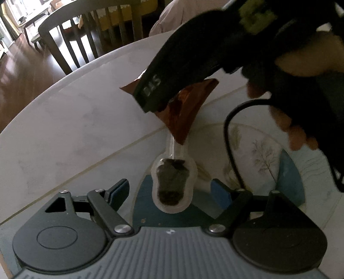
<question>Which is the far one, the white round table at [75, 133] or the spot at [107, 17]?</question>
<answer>The spot at [107, 17].</answer>
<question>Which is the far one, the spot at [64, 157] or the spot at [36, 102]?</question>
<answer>The spot at [36, 102].</answer>
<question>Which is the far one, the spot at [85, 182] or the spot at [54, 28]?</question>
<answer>The spot at [54, 28].</answer>
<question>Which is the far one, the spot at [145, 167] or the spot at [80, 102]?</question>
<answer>The spot at [80, 102].</answer>
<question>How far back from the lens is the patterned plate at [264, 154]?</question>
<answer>About 19.9 cm.</answer>
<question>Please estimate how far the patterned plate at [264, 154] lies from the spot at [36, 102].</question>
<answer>About 40.5 cm.</answer>
